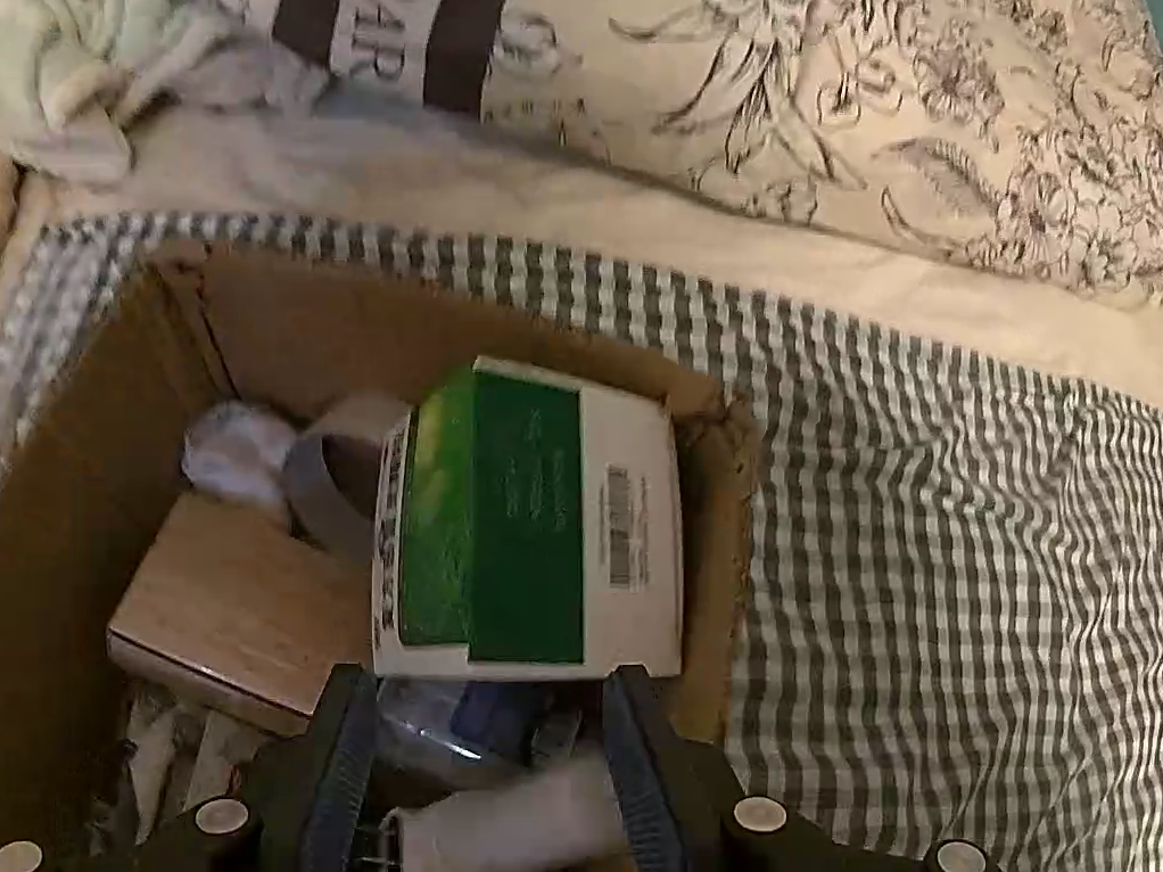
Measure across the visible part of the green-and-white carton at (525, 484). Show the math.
True size ≈ 9.5 cm
Edges: (525, 363), (525, 681)
Size in pixels = 681 - 363 = 318 px
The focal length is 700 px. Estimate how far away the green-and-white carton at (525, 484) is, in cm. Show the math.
Distance from the camera = focal length · true size / size in pixels = 700 · 9.5 / 318 = 20.9 cm
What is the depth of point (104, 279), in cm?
37.5
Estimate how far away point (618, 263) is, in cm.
41.5
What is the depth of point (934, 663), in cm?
33.5
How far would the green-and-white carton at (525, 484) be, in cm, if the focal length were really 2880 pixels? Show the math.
Distance from the camera = focal length · true size / size in pixels = 2880 · 9.5 / 318 = 86.0 cm
